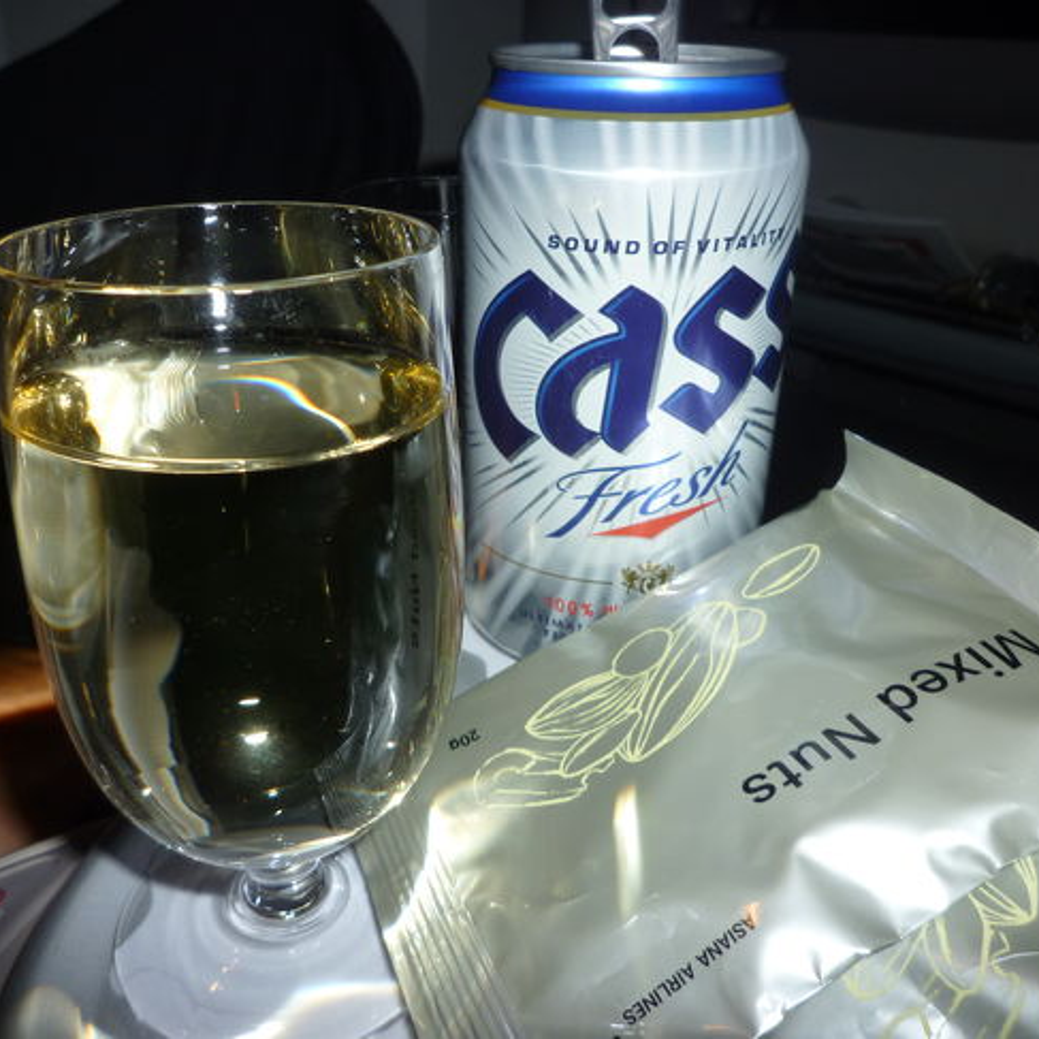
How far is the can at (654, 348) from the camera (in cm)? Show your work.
Edge pixels: (558, 42), (554, 639)
Actual size ≈ 12.6 cm
Size in the image = √((558 − 554)² + (639 − 42)²) = 597 px
Focal length ≈ 1000 px
Depth = focal length × actual size ÷ size in the image = 1000 × 12.6 ÷ 597 = 21.1 cm
